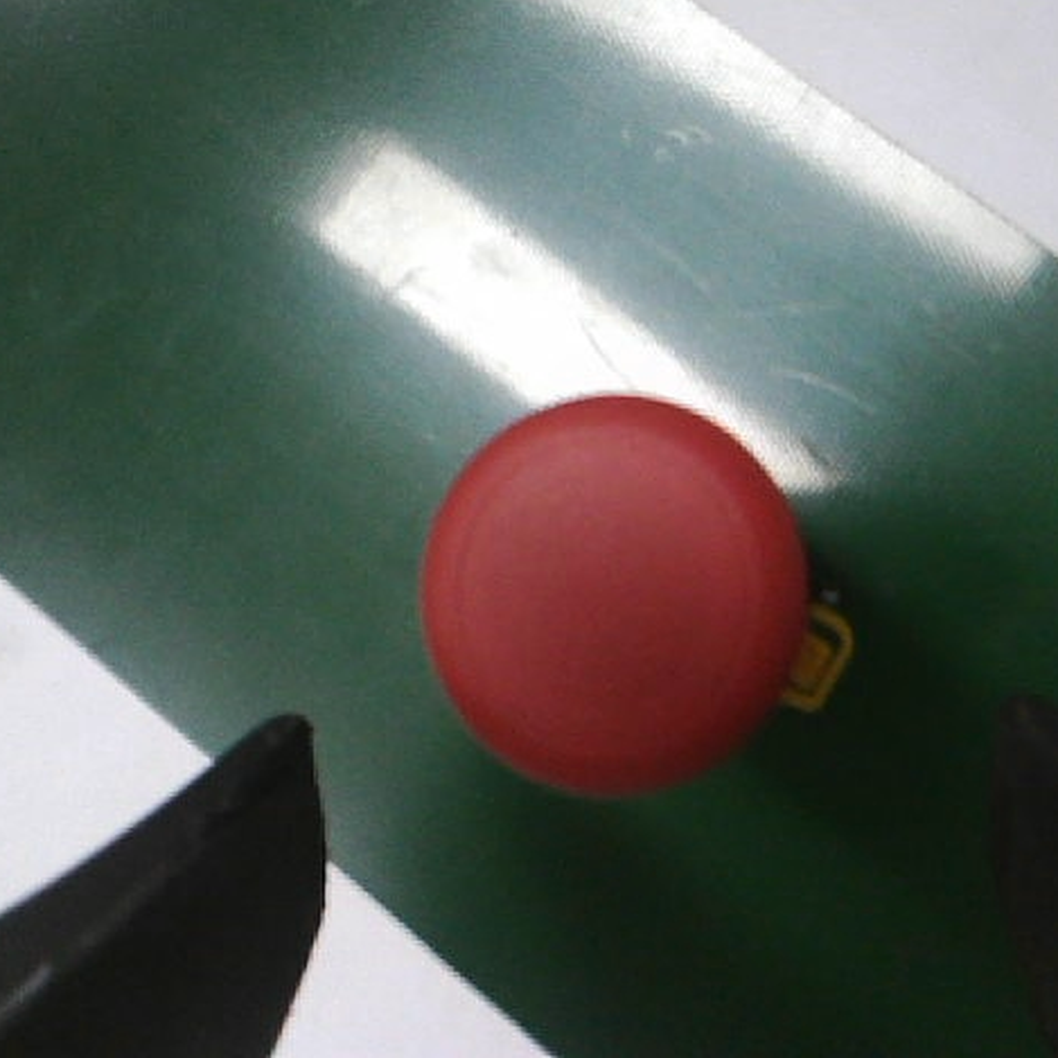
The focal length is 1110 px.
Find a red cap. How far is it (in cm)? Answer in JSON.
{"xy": [612, 589], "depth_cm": 11.1}
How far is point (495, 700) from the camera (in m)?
0.113
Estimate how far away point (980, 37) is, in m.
0.241
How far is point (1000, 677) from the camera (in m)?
0.174
